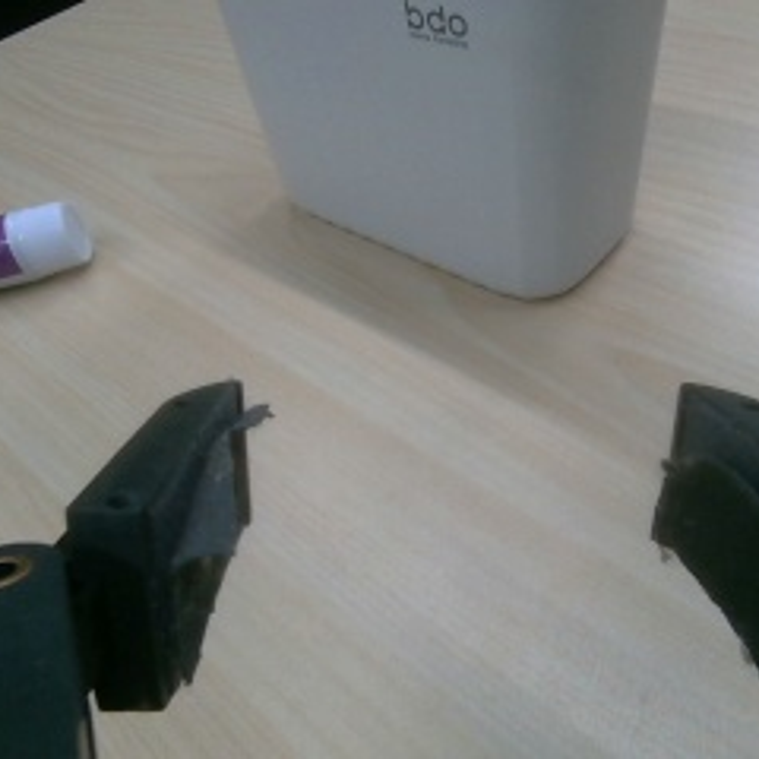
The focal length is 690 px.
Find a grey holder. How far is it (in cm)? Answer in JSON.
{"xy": [453, 128], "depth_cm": 20.2}
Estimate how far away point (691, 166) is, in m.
0.280
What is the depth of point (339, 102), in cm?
22.7
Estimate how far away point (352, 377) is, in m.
0.231
